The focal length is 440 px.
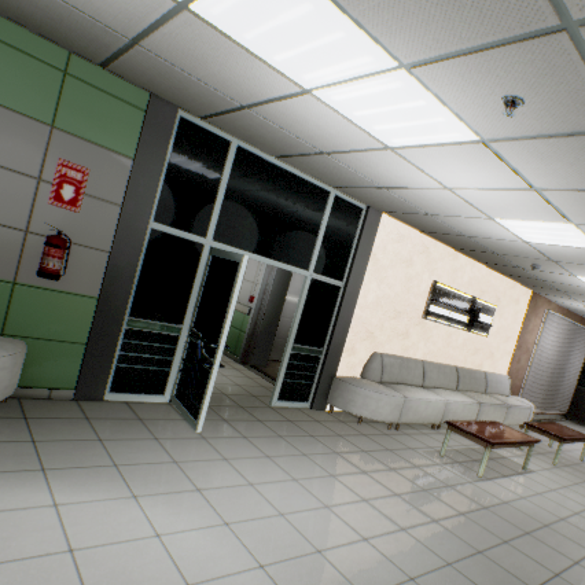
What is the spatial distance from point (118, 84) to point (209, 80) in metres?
1.25

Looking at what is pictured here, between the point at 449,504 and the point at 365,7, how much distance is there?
4480 millimetres

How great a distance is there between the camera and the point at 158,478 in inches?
144

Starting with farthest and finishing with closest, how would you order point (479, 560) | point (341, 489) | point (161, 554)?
point (341, 489)
point (479, 560)
point (161, 554)

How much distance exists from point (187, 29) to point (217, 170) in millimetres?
2249

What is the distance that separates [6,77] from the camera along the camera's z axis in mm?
4276

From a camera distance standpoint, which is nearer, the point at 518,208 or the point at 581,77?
the point at 581,77

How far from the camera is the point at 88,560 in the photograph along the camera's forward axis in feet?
8.43

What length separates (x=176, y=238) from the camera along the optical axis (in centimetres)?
533

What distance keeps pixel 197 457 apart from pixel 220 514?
95 centimetres

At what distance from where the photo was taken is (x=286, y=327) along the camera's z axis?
10.3 metres

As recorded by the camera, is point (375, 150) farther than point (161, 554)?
Yes

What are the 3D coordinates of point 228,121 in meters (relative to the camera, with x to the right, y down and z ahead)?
(-0.63, -1.79, 4.94)

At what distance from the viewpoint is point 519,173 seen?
3.70 m

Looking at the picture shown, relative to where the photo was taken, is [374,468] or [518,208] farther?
[374,468]

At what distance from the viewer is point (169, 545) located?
2.84m

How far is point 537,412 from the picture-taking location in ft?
39.1

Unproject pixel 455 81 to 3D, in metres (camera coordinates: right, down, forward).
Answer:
(1.01, -1.28, 2.68)

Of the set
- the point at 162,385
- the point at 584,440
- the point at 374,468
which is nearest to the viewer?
the point at 374,468

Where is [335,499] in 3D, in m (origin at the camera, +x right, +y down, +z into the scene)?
(0.42, 1.94, 3.97)

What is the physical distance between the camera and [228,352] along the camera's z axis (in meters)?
9.24

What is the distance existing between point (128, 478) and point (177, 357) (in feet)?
6.85

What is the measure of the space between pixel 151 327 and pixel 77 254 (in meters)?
1.09
